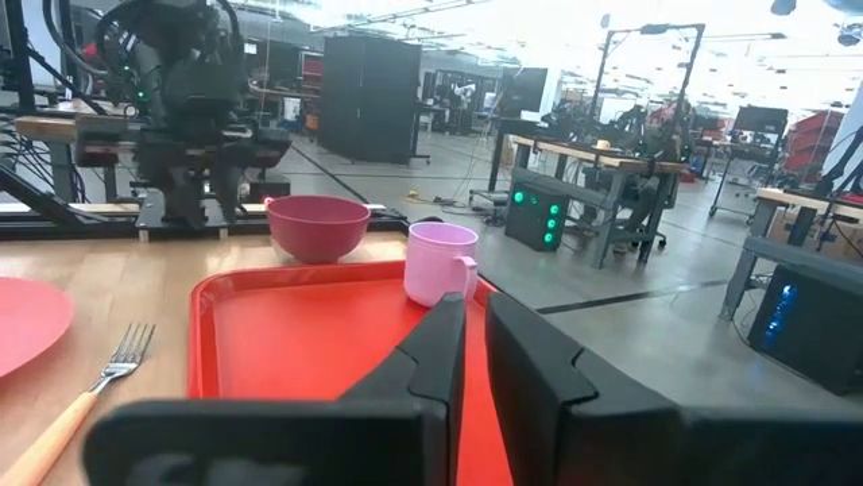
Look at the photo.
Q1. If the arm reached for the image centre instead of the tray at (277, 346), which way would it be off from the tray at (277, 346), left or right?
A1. right

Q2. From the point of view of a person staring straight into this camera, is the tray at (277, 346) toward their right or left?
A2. right

